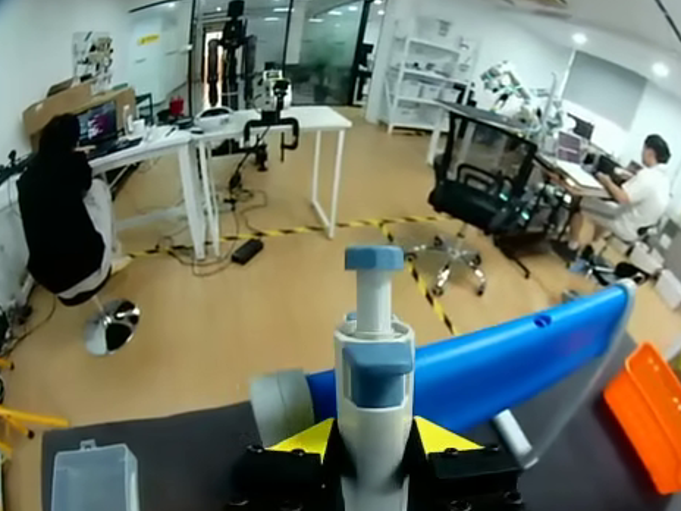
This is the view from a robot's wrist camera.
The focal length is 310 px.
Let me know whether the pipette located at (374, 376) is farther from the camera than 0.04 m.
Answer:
yes
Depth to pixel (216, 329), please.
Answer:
roughly 1.36 m
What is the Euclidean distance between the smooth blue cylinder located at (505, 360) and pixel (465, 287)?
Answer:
roughly 1.69 m
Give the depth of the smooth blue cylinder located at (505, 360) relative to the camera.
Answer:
roughly 0.13 m
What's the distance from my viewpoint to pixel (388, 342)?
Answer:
roughly 0.09 m
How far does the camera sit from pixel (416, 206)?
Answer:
roughly 2.45 m
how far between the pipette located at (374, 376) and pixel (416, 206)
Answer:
roughly 2.49 m
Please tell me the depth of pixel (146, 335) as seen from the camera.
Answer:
roughly 1.29 m
